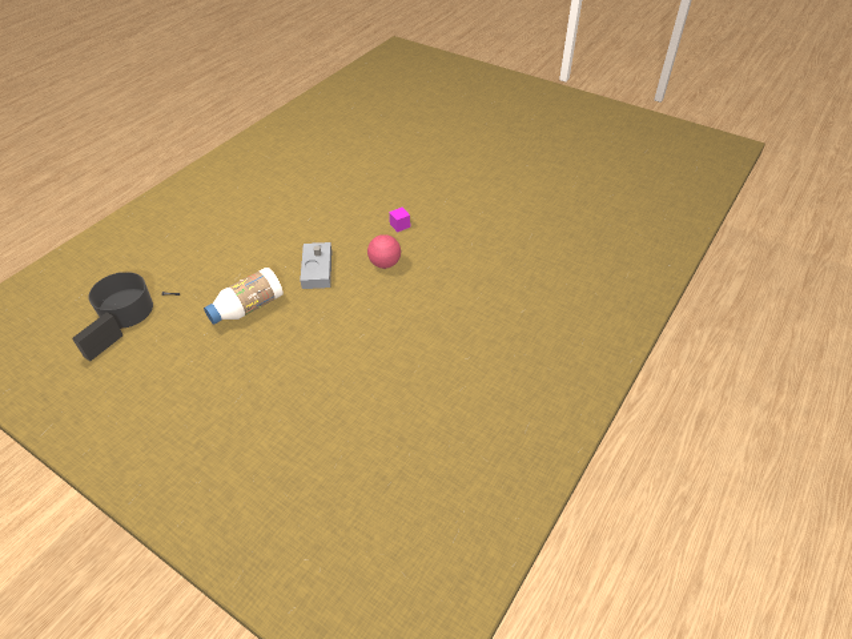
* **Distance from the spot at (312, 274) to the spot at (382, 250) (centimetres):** 12
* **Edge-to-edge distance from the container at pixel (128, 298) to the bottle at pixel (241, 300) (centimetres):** 10
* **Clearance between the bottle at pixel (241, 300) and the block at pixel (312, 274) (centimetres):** 4
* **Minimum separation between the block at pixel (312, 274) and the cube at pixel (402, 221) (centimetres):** 12
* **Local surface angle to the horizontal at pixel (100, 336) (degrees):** 89
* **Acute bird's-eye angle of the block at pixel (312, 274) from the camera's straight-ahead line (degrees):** 4
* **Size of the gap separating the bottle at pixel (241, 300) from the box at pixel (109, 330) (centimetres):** 13
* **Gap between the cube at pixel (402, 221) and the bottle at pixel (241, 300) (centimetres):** 25
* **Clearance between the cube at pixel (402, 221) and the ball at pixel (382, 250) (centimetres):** 6
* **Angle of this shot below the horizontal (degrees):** 47
